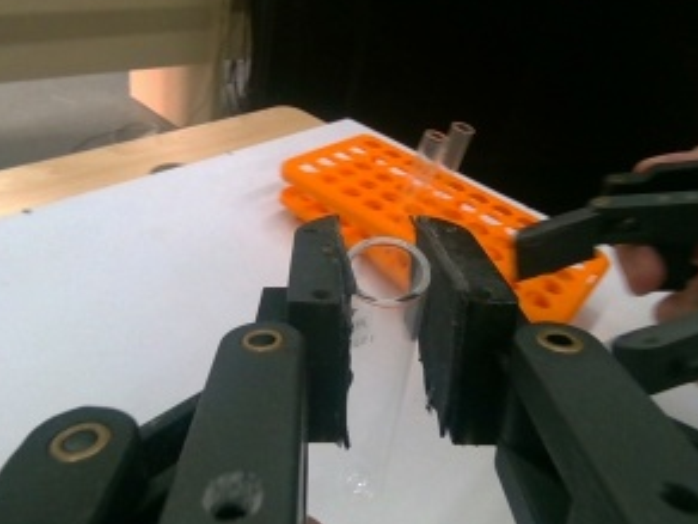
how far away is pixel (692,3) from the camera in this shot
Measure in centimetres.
88.5 cm
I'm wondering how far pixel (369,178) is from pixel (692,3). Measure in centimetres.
81.1 cm
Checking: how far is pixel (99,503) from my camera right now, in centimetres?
4.9 cm
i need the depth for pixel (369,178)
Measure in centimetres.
42.5 cm
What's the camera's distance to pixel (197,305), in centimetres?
33.5 cm
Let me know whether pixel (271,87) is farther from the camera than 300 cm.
nope
